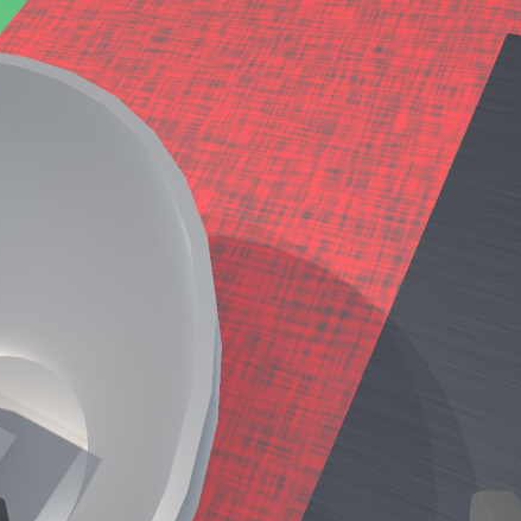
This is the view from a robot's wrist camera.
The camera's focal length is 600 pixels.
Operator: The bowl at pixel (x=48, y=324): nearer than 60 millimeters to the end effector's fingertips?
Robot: no
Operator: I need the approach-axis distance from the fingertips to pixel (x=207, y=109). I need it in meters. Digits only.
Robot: 0.139
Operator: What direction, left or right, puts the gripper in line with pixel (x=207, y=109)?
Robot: left
